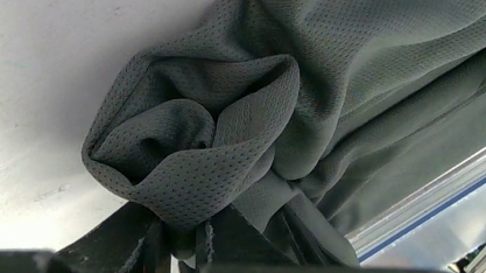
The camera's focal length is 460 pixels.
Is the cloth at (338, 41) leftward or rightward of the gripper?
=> right
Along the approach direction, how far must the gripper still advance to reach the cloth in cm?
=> 1.3 cm
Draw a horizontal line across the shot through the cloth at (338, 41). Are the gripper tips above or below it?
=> below
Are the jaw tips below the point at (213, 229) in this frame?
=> no
